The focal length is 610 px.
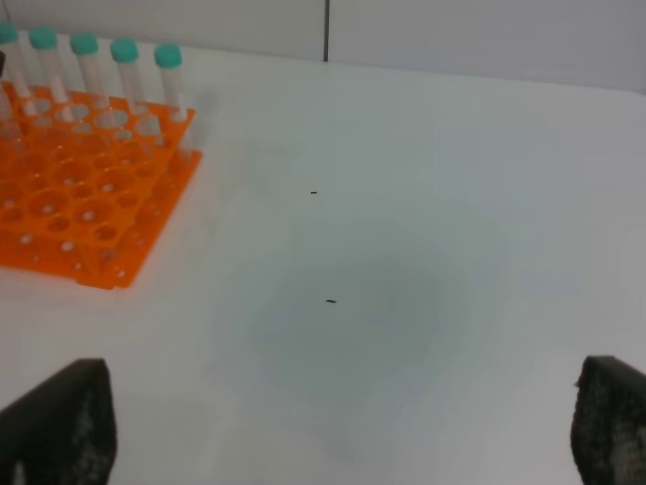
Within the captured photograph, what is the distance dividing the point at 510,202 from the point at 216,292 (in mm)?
282

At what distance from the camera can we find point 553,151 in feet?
2.06

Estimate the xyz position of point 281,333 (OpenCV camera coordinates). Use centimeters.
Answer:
(-3.4, 6.9, 46.6)

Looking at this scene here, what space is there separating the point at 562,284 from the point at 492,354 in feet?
0.32

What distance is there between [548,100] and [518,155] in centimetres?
11.3

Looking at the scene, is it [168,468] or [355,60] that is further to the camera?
[355,60]

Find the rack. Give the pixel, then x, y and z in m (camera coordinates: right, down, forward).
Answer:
(71, 202), at (-0.201, -0.032, 0.490)

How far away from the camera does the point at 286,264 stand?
1.686 ft

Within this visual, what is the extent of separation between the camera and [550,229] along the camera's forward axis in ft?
1.80

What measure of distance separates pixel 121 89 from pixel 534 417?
0.54 meters

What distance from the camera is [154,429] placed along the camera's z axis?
16.16 inches

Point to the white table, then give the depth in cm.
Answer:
(404,254), 52.5 cm

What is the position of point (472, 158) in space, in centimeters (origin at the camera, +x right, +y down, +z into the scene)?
(14.8, -8.6, 61.8)

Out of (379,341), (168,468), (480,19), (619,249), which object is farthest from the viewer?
(480,19)

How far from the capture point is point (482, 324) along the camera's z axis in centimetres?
47.7

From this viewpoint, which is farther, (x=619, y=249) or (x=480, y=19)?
(x=480, y=19)

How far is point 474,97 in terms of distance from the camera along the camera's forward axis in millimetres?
692

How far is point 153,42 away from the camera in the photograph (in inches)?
29.84

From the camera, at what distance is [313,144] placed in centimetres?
62.5
